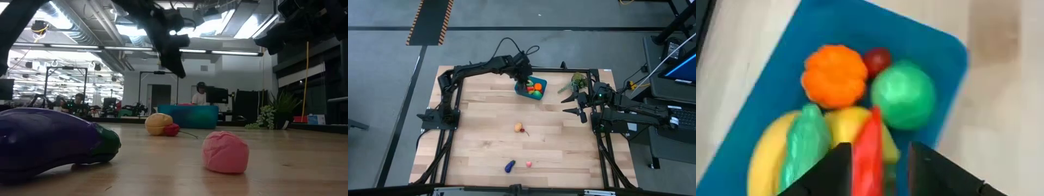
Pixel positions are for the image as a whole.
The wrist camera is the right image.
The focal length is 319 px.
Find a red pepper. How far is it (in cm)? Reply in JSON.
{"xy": [869, 180], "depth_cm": 19.0}
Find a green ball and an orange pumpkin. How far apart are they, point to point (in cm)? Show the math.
Green ball: at (905, 95), depth: about 22.4 cm
Orange pumpkin: at (834, 76), depth: about 23.6 cm
Offset in the image plane: about 5.2 cm
Depth offset = 23.6 - 22.4 = 1.2 cm
Straight-line distance = sqrt(offset in the image plane^2 + depth offset^2) = sqrt(5.2^2 + 1.2^2) = 5.3 cm
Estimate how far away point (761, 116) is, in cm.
23.0
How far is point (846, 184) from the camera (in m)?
0.09
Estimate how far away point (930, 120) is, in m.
0.23
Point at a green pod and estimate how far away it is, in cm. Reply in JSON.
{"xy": [802, 142], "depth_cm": 21.1}
